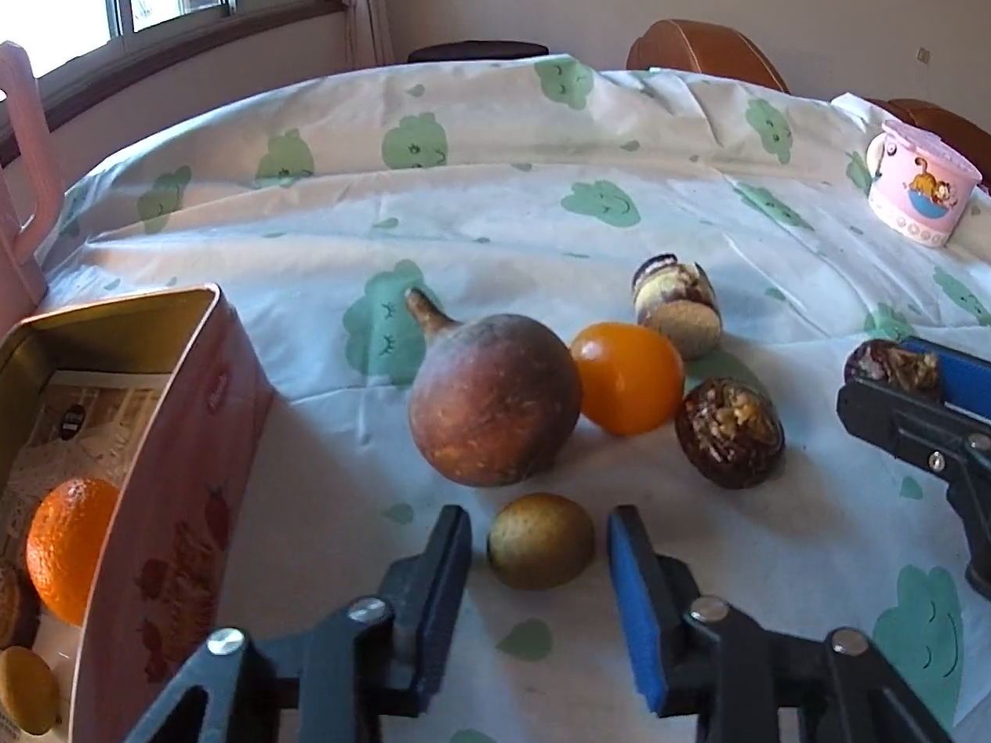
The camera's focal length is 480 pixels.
Prompt: In which direction, right or left, would the pink tin box at (166, 489) travel across the frame if it were brought toward the middle?
Response: right

Prompt: If a level laser beam moves downward across the image from its top, which of the small yellow-brown fruit at (540, 540) or the big round brown fruit at (493, 402) does it cross first?
Response: the big round brown fruit

Prompt: If a torch held at the camera lights two identical objects, which ends up lit more weakly, the stubby cut fruit at (678, 306) or the small yellow-brown fruit at (540, 540)?
Response: the stubby cut fruit

Prompt: Cropping in from just one edge, from which edge, bottom or top, would the small yellow-brown fruit at (540, 540) survive longer than the small orange at (627, 376)?
Response: top

Prompt: To stop the stubby cut fruit at (678, 306) from being pushed sideways into the big round brown fruit at (493, 402), which side of the stubby cut fruit at (678, 306) should a stopper go on, right or left, as the camera sees it?
Response: left

